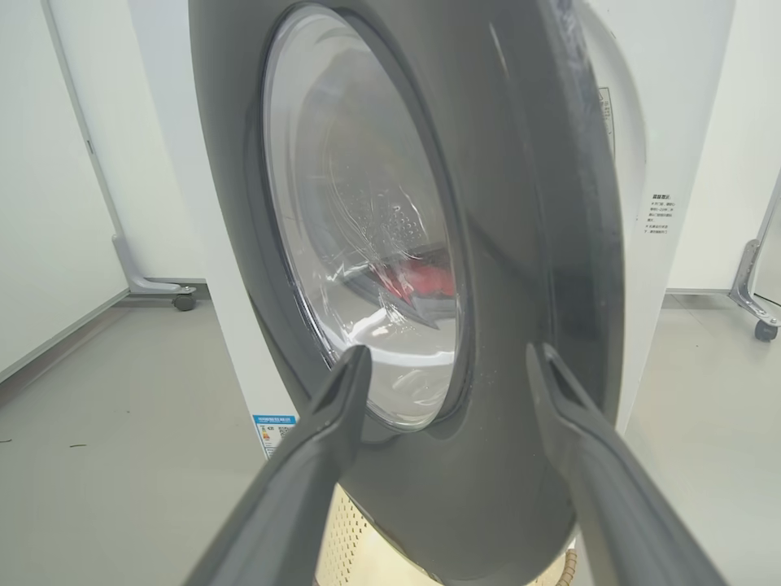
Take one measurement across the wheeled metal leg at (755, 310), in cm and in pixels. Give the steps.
Physical size ≈ 22.5 cm
Opposite edges: (742, 257), (763, 340)
Apparent size = √((763 - 742)² + (340 - 257)²) = 86 px
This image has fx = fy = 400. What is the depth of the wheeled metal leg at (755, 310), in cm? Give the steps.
Depth = focal length · physical size / apparent size = 400 · 22.5 / 86 = 104.7 cm
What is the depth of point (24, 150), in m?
0.83
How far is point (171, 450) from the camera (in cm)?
70.6
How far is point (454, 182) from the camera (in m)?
0.13
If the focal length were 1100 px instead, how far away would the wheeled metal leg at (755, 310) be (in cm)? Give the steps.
Depth = focal length · physical size / apparent size = 1100 · 22.5 / 86 = 287.8 cm
